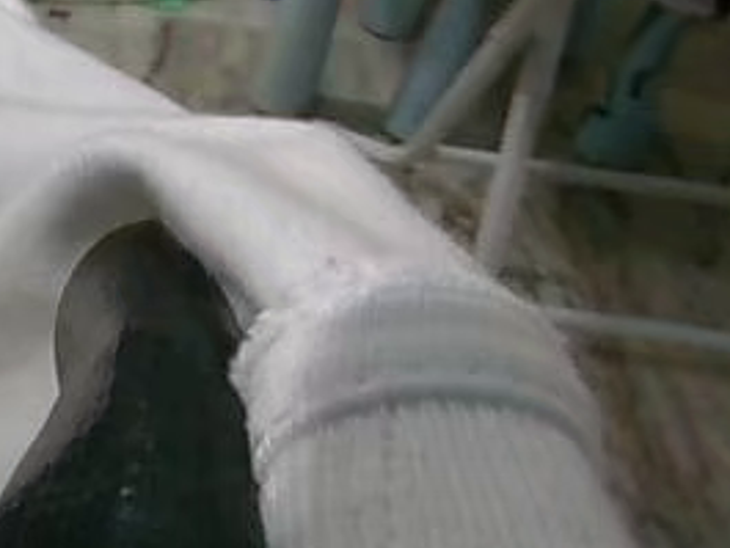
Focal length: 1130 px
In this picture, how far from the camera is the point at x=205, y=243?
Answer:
It's about 3.0 inches away.
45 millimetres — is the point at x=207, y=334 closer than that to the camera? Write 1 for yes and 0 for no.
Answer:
0
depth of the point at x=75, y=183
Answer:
Roughly 3.9 inches from the viewpoint.
